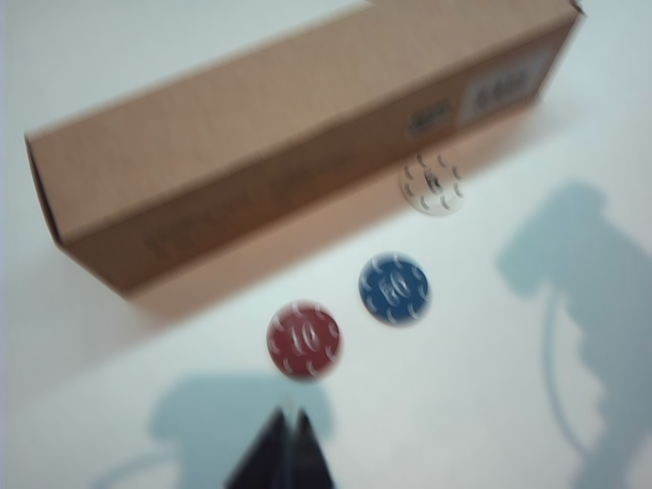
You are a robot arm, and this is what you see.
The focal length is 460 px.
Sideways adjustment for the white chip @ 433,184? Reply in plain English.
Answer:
Close to 2.7 inches right.
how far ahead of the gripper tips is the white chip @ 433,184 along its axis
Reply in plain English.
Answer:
Close to 8.1 inches.
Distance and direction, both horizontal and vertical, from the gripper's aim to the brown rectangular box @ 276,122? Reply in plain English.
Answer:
Translate 0.8 inches left and 0.9 inches up.
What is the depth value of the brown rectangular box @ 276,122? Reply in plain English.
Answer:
Approximately 8.8 inches.
